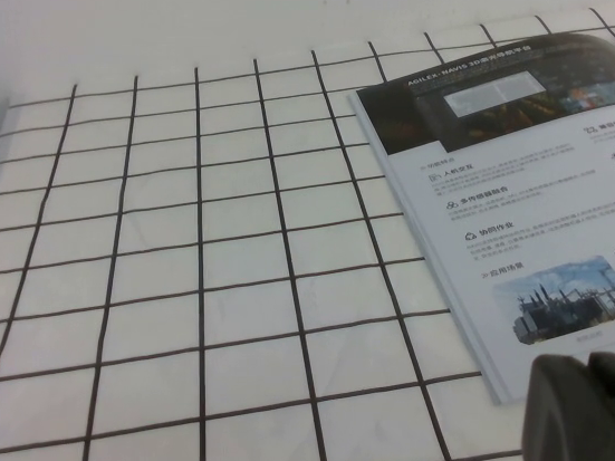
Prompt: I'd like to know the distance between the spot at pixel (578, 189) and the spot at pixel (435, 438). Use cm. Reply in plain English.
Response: Estimated: 17.1 cm.

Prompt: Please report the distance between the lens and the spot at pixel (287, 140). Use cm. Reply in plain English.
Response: The depth is 46.6 cm.

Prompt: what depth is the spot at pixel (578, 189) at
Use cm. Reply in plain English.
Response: Maybe 37.1 cm.

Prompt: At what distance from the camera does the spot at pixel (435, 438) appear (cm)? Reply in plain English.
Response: It's about 28.0 cm away.

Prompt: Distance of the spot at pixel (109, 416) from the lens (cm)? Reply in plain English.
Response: It's about 30.6 cm away.

